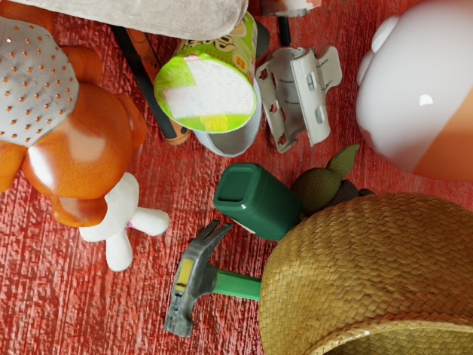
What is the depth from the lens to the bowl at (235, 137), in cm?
77.2
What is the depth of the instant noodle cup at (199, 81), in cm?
68.3
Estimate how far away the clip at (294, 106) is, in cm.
88.7
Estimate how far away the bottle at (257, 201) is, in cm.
82.2
